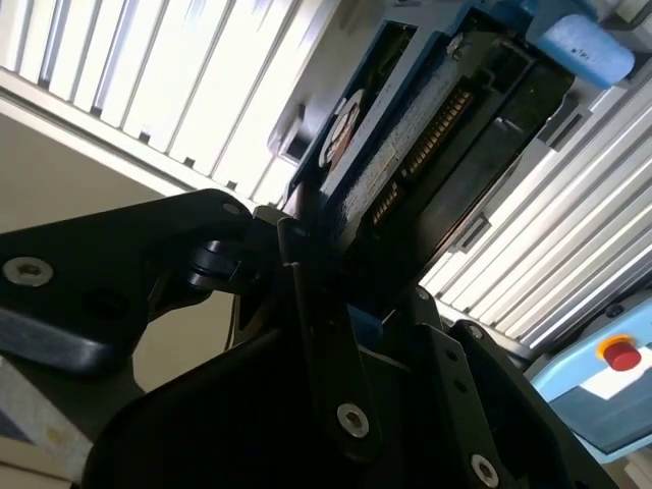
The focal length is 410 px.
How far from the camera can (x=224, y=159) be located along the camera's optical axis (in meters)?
0.34

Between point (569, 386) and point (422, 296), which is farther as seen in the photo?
point (569, 386)

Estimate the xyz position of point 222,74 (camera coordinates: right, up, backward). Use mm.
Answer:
(-78, 129, -309)

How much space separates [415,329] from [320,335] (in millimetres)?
36

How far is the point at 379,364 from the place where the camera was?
9.4cm

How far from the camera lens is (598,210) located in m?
0.37

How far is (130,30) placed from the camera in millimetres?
294

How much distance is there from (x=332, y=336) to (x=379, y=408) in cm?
1.7

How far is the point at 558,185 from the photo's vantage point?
0.35m

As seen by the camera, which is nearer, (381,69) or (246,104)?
(381,69)

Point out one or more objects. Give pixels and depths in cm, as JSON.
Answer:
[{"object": "red stop button", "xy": [617, 355], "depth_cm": 38.8}]

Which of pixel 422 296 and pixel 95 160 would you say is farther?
pixel 95 160

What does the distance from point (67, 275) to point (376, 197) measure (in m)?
0.08

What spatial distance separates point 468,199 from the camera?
0.11m

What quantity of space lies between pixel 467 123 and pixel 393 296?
0.05m

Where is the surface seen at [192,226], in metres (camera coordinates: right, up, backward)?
(-0.031, 0.004, -0.096)

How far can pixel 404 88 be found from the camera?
0.13m

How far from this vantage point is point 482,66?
98 mm
